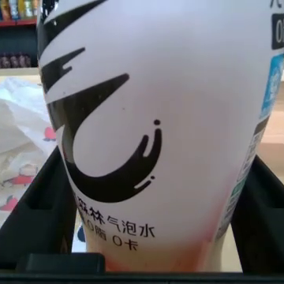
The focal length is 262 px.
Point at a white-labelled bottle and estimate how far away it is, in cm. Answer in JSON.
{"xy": [147, 135], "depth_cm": 6.1}
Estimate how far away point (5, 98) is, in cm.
41.4
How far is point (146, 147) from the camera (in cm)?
6.2
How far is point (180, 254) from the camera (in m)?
0.080
